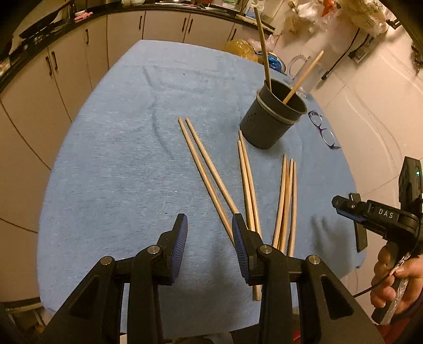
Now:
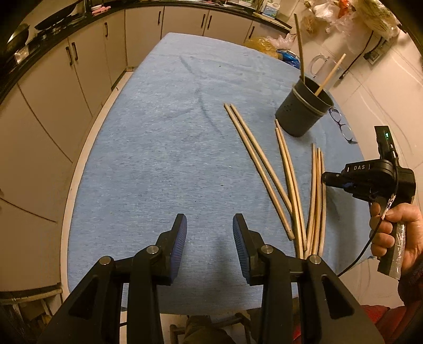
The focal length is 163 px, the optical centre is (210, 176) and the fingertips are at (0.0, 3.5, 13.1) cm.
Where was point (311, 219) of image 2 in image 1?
[274, 244]
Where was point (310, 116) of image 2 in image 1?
[278, 125]
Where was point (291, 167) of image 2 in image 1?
[251, 186]
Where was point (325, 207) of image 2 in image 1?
[294, 229]
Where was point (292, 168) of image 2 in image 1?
[252, 187]
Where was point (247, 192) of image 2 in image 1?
[194, 220]
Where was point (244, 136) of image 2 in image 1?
[196, 155]
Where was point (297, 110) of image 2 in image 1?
[262, 120]
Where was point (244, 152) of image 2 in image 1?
[194, 173]
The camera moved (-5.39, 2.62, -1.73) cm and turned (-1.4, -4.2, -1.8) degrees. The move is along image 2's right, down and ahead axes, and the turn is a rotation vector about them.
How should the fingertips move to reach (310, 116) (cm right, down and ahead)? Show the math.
In image 1: (278, 125)
Lens distortion: too large to triangulate
Estimated depth ≈ 22.9 cm
Right of the camera ≈ 17.4 cm
Down from the camera ≈ -10.4 cm
Offset = (right, down, depth) − fingertips = (17.4, -10.4, 22.9) − (0.0, 3.5, 13.1) = (17.4, -13.9, 9.8) cm
Between the fingers? no
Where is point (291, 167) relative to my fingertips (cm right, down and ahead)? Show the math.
In image 1: (251, 186)
Lens distortion: too large to triangulate
Estimated depth ≈ 23.4 cm
Right of the camera ≈ 12.7 cm
Down from the camera ≈ -1.4 cm
Offset = (right, down, depth) − fingertips = (12.7, -1.4, 23.4) − (0.0, 3.5, 13.1) = (12.7, -4.9, 10.3) cm
Between the fingers? no
